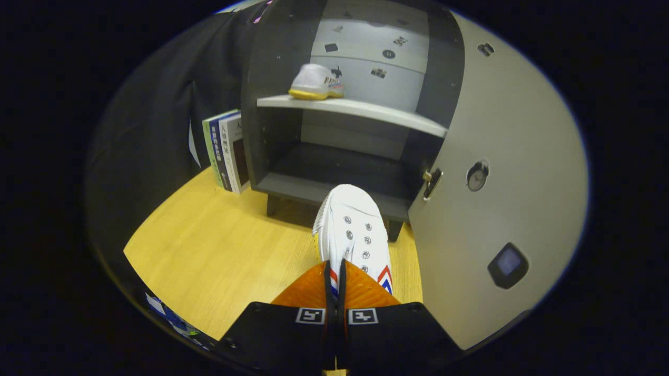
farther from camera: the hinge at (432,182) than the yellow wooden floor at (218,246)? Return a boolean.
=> false
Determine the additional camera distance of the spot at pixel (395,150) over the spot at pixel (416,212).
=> 27.5 centimeters
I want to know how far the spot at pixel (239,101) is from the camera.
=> 63.7 centimeters
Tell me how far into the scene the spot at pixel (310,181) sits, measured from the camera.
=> 39.4 centimeters
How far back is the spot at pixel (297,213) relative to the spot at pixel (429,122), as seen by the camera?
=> 24.2 centimeters
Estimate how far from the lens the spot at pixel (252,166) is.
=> 31.9 centimeters
